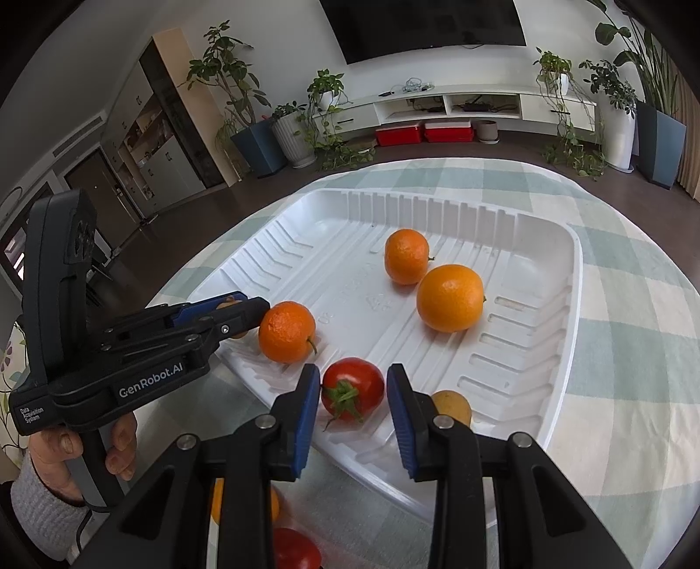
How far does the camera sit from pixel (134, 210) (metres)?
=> 3.669 m
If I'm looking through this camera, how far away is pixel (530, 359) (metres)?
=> 0.119 m
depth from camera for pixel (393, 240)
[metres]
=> 0.174 m
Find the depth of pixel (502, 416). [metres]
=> 0.110 m
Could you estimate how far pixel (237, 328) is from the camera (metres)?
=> 0.152 m
